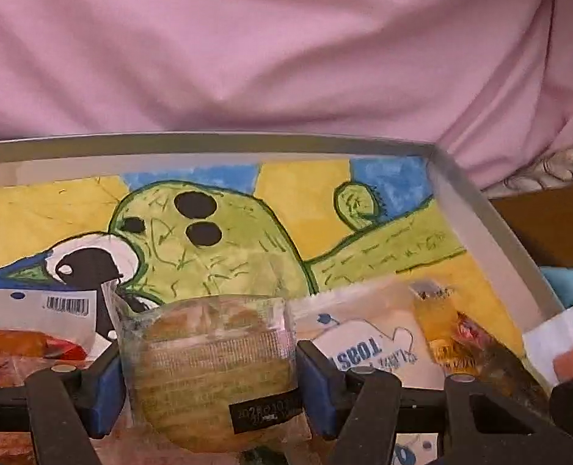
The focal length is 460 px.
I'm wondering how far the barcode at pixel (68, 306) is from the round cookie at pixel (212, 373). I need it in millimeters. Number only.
120
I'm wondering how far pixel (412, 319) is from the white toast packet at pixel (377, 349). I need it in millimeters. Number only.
31
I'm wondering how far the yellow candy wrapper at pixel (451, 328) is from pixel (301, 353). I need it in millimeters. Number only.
147
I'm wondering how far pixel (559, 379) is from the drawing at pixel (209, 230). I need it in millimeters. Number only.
195
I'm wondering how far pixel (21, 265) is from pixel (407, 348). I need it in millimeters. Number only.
193
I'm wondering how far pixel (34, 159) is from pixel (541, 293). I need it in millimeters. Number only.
317
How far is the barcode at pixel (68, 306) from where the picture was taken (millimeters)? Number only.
201
